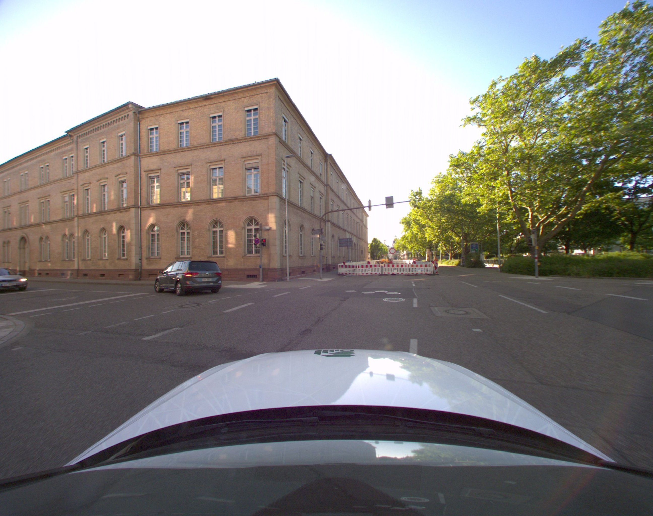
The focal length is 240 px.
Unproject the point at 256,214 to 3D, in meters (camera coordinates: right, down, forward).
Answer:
(-5.26, -2.91, 17.18)

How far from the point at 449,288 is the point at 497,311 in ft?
17.5

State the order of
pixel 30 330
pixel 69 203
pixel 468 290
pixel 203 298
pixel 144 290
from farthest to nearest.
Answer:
pixel 69 203 → pixel 144 290 → pixel 468 290 → pixel 203 298 → pixel 30 330

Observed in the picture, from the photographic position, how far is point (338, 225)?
34.5 m

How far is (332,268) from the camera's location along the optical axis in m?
29.8

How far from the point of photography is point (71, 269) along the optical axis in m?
24.5

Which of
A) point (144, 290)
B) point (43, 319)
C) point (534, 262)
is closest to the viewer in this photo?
point (43, 319)

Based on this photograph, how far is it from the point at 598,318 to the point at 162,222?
79.4 ft

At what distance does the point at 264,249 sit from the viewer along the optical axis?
55.8ft

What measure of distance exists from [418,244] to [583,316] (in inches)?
2808

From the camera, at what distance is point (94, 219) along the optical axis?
22134mm

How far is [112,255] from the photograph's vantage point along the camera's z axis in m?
20.9

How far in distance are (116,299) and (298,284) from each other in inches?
341

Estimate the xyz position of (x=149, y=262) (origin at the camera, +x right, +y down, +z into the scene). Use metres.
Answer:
(-14.61, 0.46, 19.62)

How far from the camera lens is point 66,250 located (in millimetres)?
25469

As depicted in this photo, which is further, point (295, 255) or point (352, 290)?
point (295, 255)

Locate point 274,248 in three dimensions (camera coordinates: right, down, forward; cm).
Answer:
(-386, -58, 1671)

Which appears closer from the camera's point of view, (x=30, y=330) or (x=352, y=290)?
(x=30, y=330)

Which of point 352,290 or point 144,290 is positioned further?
point 144,290

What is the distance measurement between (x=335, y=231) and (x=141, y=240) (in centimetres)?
2001

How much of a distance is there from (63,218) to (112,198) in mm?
10063

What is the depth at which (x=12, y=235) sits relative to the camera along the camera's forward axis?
30555mm

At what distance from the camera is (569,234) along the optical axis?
3142 cm
